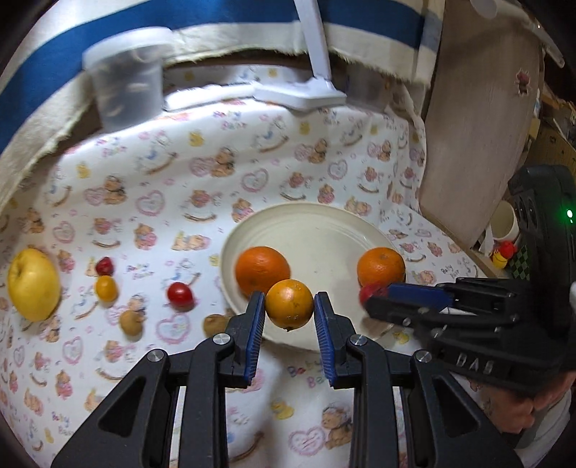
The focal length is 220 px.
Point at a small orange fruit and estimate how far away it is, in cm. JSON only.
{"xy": [288, 304], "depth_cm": 11.2}
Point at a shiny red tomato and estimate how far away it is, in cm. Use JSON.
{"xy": [377, 288], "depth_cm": 18.7}
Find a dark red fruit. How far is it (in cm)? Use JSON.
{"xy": [180, 296], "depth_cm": 18.3}
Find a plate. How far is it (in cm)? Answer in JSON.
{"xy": [323, 241], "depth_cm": 26.6}
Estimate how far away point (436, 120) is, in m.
0.295
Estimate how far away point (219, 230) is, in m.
0.272
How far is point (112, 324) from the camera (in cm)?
16.1
